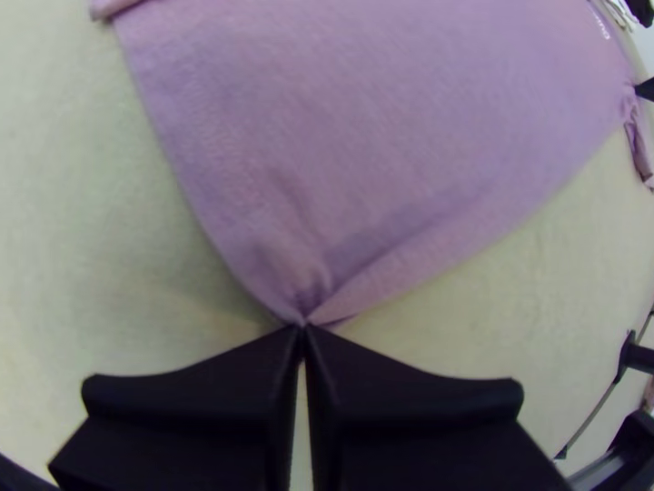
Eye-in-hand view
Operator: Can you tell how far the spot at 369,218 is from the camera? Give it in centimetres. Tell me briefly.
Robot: The spot at 369,218 has a depth from the camera of 12.8 centimetres.
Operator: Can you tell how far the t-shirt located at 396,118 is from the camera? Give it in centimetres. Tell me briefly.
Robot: The t-shirt located at 396,118 has a depth from the camera of 13.3 centimetres.
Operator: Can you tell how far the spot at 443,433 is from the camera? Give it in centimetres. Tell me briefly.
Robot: The spot at 443,433 has a depth from the camera of 4.1 centimetres.
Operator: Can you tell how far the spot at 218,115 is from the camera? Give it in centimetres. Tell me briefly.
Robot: The spot at 218,115 has a depth from the camera of 11.2 centimetres.
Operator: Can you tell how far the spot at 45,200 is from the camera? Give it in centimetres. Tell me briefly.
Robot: The spot at 45,200 has a depth from the camera of 9.2 centimetres.
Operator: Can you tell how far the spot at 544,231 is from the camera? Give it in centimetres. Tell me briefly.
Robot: The spot at 544,231 has a depth from the camera of 16.2 centimetres.
